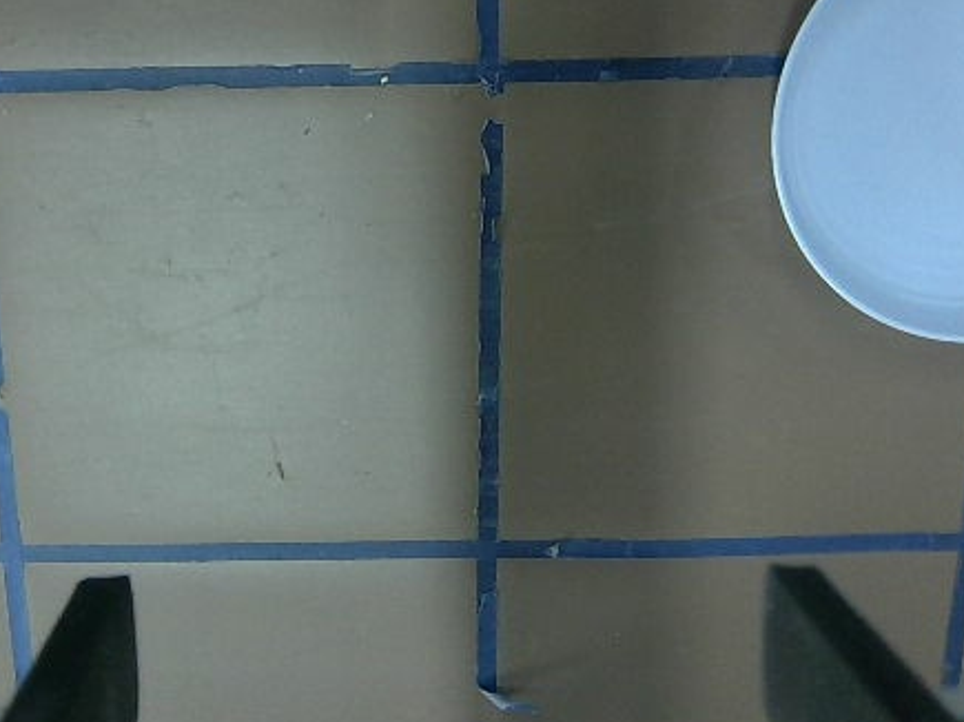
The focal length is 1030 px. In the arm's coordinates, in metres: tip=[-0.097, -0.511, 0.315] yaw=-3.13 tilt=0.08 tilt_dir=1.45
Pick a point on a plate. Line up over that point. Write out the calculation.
Plate: pixel (918, 111)
Spot straight below the gripper: (398, 219)
Offset right in the picture ≈ 0.234 m
Offset up in the picture ≈ 0.046 m
Picture right, in the arm's axes = (cos(yaw), sin(yaw)) = (cos(-3.13), sin(-3.13)) = (-1.000, -0.012)
Picture up, in the arm's axes = (-sin(yaw), cos(yaw)) = (0.012, -1.000)
Move = offset right × picture right + offset up × picture up = 0.234 × (-1.000, -0.012) + 0.046 × (0.012, -1.000) = (-0.233, -0.049) m
Goal = tip + move = (-0.097, -0.511) + (-0.233, -0.049) = (-0.330, -0.560) m
Distance to move = √((-0.233)² + (-0.049)²) = 0.238 m
Lined up before the move (within 0.02 m)? 0.238 ≥ 0.02, so no
